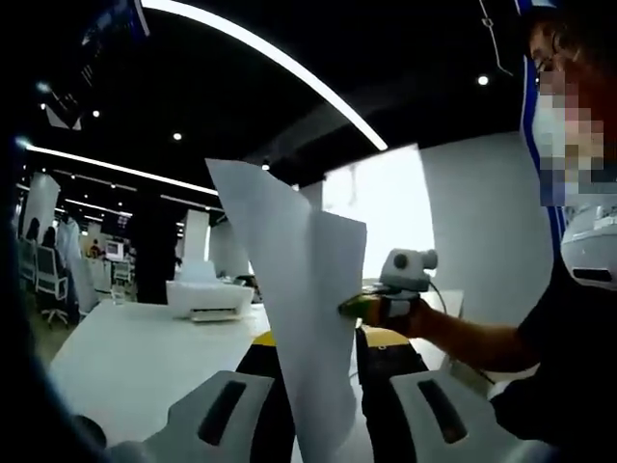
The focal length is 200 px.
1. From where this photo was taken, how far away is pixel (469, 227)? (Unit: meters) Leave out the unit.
1.94
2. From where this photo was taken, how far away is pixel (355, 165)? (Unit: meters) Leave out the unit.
3.14
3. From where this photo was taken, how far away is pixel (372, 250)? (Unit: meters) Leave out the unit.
2.73
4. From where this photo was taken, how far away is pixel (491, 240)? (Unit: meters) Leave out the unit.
1.75
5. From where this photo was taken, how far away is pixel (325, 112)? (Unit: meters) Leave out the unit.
2.22
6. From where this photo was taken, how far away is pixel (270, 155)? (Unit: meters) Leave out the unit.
3.08
